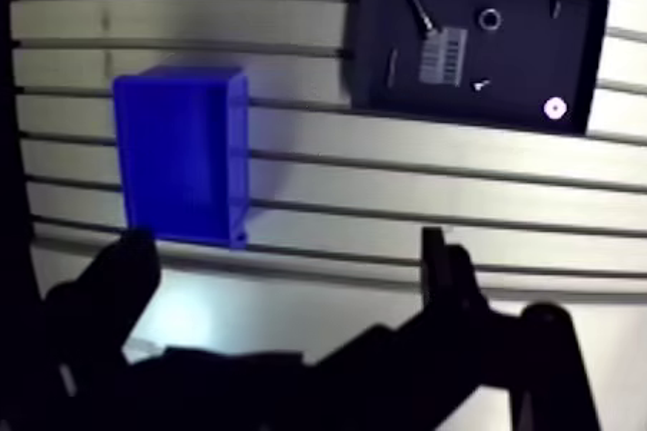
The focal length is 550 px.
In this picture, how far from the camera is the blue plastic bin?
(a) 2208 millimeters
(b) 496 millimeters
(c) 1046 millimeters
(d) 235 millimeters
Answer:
(b)
